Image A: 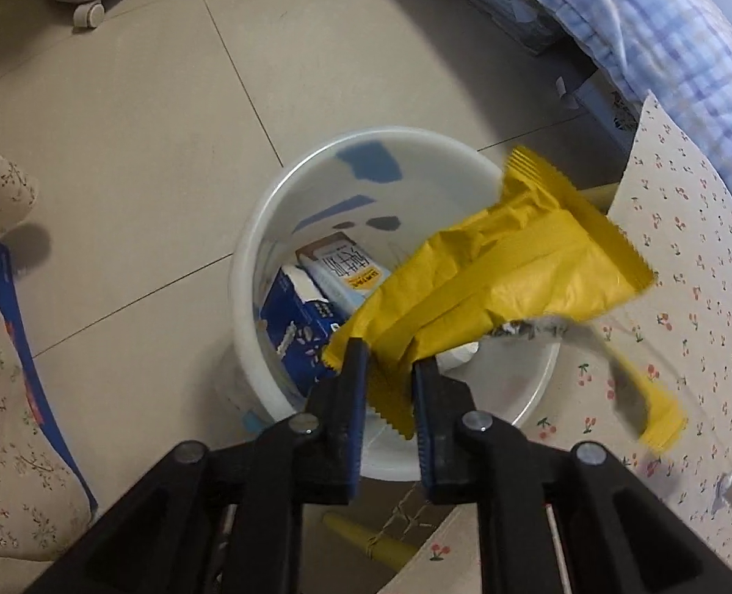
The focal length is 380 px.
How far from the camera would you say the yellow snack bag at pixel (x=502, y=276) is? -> about 106 mm
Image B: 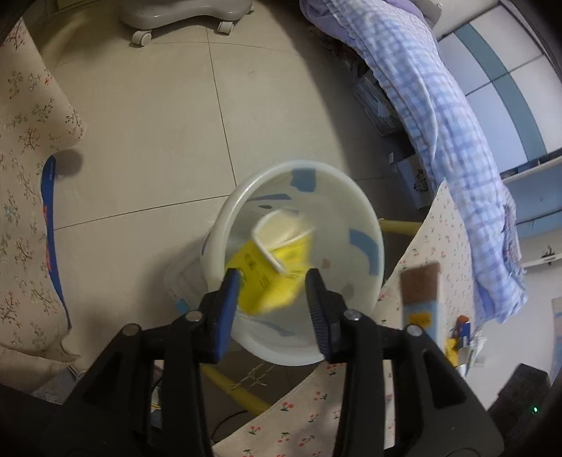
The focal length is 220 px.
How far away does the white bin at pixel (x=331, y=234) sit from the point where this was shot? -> about 263 mm
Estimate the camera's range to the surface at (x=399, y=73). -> about 442 mm
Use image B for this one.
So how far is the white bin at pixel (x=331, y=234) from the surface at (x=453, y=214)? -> about 317 mm
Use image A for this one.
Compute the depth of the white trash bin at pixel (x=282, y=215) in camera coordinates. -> about 178 mm
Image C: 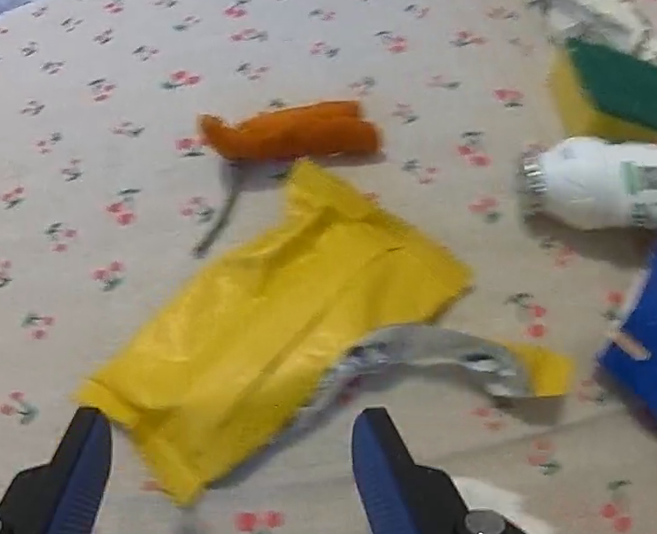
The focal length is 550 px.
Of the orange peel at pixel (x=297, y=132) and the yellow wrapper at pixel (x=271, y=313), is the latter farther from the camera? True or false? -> false
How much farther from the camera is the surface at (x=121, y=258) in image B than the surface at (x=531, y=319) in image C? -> 162 mm
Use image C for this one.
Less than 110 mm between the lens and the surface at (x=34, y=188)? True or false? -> false
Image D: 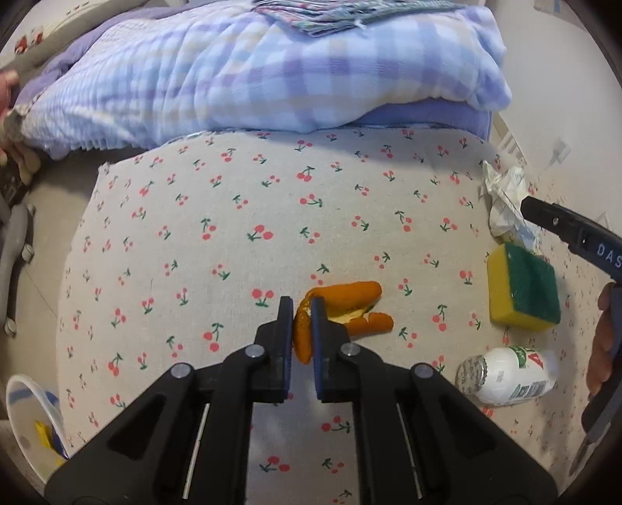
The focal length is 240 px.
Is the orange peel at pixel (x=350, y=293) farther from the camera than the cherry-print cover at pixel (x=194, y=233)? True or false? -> false
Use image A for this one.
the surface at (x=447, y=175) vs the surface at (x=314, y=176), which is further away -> the surface at (x=447, y=175)
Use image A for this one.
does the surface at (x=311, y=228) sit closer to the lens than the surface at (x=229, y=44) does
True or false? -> true
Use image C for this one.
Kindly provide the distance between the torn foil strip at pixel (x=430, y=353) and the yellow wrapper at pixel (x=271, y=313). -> about 54 mm
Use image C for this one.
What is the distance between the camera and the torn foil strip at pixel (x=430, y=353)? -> about 175 mm
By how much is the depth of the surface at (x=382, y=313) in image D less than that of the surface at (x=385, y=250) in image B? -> 523 mm
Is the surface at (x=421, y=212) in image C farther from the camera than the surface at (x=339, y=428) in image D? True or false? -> true
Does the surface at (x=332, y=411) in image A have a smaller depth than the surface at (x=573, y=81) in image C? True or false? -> true
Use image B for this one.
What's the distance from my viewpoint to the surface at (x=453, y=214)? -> about 335 mm
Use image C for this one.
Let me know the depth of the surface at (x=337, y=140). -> about 219 mm
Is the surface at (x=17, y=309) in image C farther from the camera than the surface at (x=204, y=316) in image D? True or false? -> true
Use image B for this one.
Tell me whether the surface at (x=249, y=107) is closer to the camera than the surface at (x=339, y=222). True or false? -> false
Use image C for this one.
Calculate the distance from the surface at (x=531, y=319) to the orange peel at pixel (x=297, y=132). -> about 116 mm
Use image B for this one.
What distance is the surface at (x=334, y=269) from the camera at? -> about 260 mm
